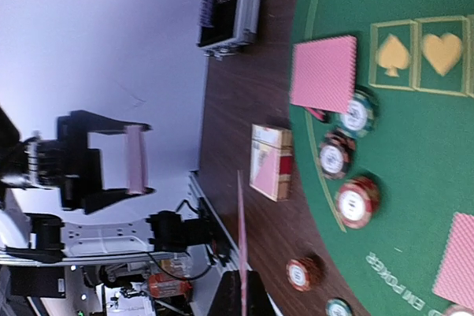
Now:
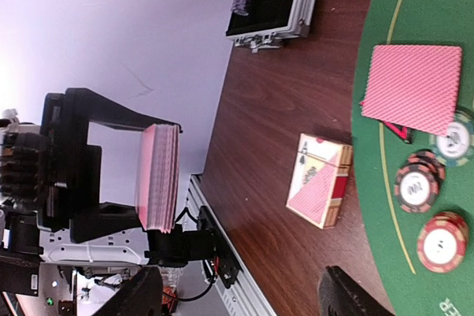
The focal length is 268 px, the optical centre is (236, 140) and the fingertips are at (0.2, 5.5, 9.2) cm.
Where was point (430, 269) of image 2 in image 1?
[348, 226]
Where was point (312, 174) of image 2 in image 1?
[264, 157]
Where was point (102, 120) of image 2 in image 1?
[96, 129]
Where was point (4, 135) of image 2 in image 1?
[36, 145]
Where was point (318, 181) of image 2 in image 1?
[269, 162]
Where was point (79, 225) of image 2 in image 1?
[90, 200]
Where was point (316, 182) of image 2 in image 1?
[268, 163]
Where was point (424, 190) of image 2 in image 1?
[338, 160]
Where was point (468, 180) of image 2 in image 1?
[371, 148]
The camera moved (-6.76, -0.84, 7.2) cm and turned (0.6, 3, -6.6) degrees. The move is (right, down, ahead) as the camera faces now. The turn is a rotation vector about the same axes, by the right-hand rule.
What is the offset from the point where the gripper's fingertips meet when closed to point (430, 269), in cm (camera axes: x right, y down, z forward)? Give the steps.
Same point in image 1: (348, 226)
Lens distortion: too large to triangulate
Depth by eye: about 14.8 cm
Right of the camera: about 14.6 cm
Down from the camera: about 9.7 cm
From the fingertips = (right, down, depth) - fingertips = (14.6, 9.7, 14.8) - (0.2, 5.5, 9.2) = (14.4, 4.2, 5.6) cm
Would closing now pinch that exact spot? no
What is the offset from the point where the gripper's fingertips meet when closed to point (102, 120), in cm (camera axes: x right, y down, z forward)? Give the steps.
Same point in image 1: (96, 129)
Lens distortion: too large to triangulate
Depth by eye: about 16.8 cm
Right of the camera: about -9.2 cm
Down from the camera: about -1.4 cm
From the fingertips = (right, down, depth) - fingertips = (-9.2, -1.4, 16.8) - (0.2, 5.5, 9.2) = (-9.4, -6.9, 7.6) cm
Would closing now pinch that exact spot? no
